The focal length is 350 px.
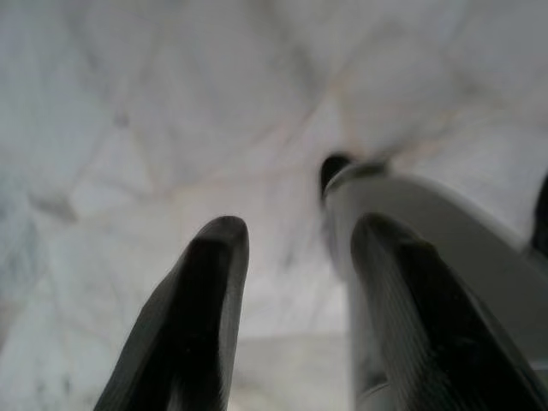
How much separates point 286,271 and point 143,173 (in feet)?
1.16

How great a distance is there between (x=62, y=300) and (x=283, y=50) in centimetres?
76.9

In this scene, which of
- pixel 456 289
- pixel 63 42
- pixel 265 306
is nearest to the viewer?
pixel 456 289

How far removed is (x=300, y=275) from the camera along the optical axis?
0.68m

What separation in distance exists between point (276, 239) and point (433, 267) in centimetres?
61.4

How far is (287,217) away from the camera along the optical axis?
2.198 ft

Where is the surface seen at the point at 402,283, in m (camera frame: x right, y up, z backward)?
(0.025, -0.016, -0.069)

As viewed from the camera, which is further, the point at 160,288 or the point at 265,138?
the point at 265,138

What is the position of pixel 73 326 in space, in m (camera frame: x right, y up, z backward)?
(-0.495, -0.303, -0.843)

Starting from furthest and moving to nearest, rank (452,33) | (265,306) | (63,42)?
(63,42) → (265,306) → (452,33)

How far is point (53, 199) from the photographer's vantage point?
805 mm

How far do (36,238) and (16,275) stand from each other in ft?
0.37

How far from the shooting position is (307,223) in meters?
0.66

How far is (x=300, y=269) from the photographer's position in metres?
0.68

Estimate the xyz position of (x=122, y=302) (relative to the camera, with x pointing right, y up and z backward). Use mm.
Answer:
(-356, -232, -804)

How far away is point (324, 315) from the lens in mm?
685

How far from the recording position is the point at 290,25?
63.9 centimetres

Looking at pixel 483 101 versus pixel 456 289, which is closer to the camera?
pixel 456 289

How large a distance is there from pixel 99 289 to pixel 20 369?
32.9cm

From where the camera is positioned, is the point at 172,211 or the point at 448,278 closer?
the point at 448,278

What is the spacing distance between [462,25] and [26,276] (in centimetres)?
107.1

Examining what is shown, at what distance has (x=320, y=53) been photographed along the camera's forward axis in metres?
0.62

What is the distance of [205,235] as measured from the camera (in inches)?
3.18
